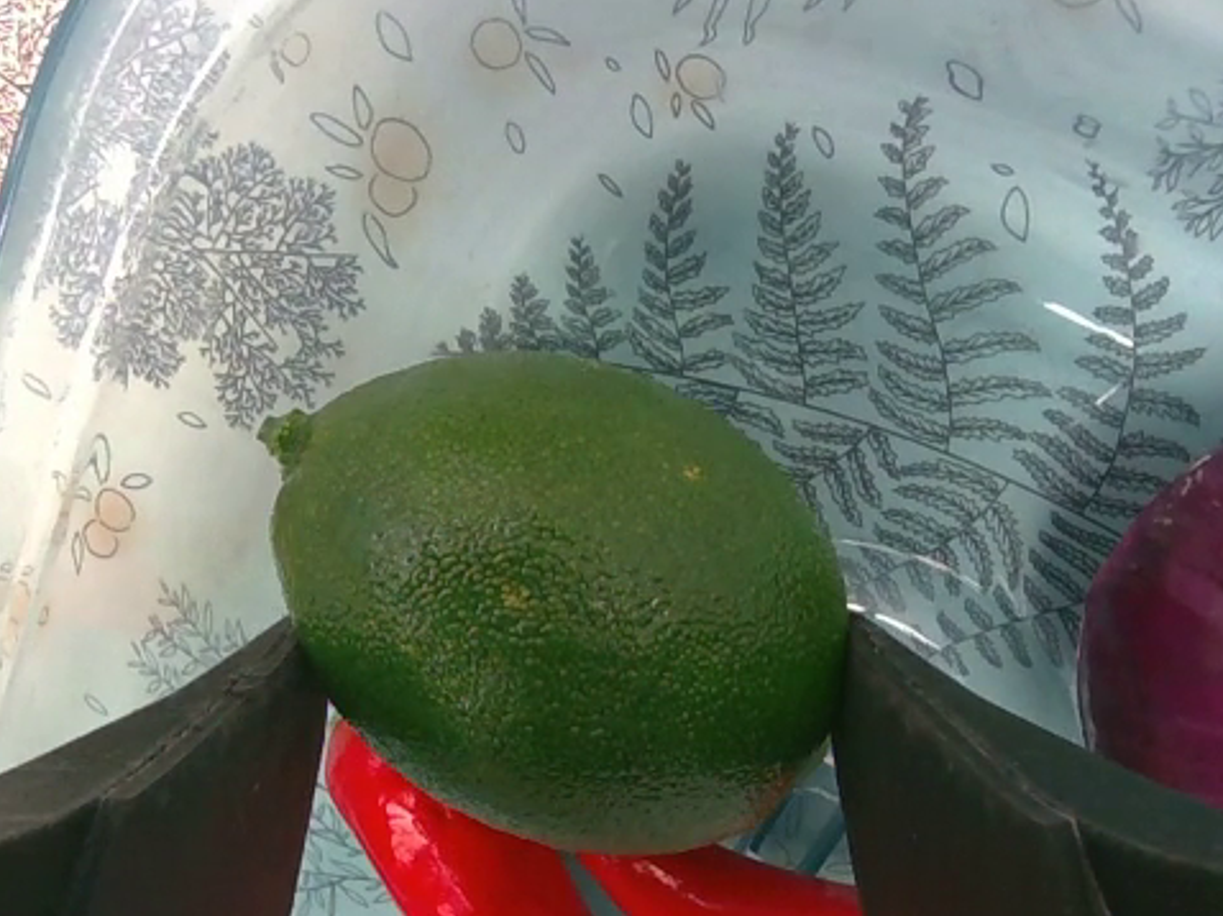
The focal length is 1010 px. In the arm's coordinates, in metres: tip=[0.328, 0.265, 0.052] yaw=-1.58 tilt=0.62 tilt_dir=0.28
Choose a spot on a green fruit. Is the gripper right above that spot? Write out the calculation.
Green fruit: at (566, 597)
Going straight down, the gripper lands at: (582, 641)
Error right in the image ≈ 0.005 m
Error up in the image ≈ 0.019 m
Image right, in the arm's axes = (cos(yaw), sin(yaw)) = (cos(-1.58), sin(-1.58)) = (-0.009, -1.000)
Image up, in the arm's axes = (-sin(yaw), cos(yaw)) = (1.000, -0.009)
Move = error right × image right + error up × image up = 0.005 × (-0.009, -1.000) + 0.019 × (1.000, -0.009) = (0.019, -0.005) m
Target = tip + move = (0.328, 0.265) + (0.019, -0.005) = (0.347, 0.260) m
Distance to move = √(0.019² + (-0.005)²) = 0.01965 m
Lined up (within 0.02 m)? 0.01965 < 0.02, so yes
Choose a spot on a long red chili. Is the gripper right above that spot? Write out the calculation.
Long red chili: at (492, 899)
Going straight down, the gripper lands at: (582, 641)
Error right in the image ≈ -0.018 m
Error up in the image ≈ -0.053 m
Image right, in the arm's axes = (cos(yaw), sin(yaw)) = (cos(-1.58), sin(-1.58)) = (-0.009, -1.000)
Image up, in the arm's axes = (-sin(yaw), cos(yaw)) = (1.000, -0.009)
Move = error right × image right + error up × image up = -0.018 × (-0.009, -1.000) + (-0.053) × (1.000, -0.009) = (-0.053, 0.018) m
Target = tip + move = (0.328, 0.265) + (-0.053, 0.018) = (0.275, 0.283) m
Distance to move = √((-0.053)² + 0.018²) = 0.056 m
Lined up (within 0.02 m)? 0.056 ≥ 0.02, so no
